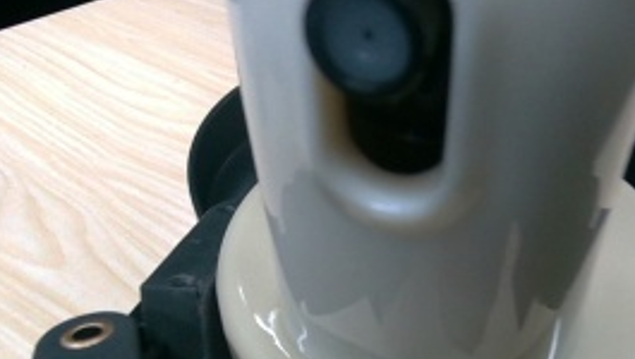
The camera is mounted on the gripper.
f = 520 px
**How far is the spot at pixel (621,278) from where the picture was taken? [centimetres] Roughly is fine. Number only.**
7

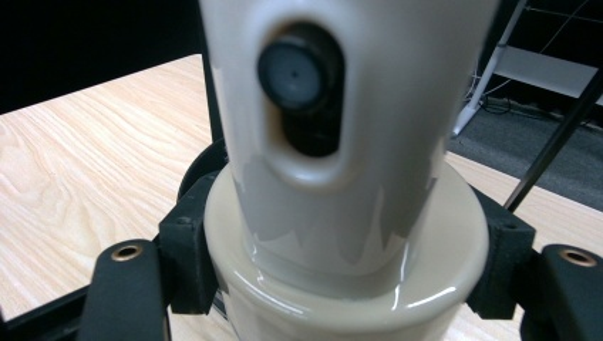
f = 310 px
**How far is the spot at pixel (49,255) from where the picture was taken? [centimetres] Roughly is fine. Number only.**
25

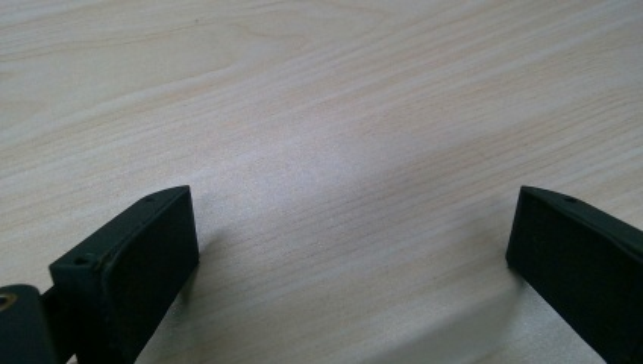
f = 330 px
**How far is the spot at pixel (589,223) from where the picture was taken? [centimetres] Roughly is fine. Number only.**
7

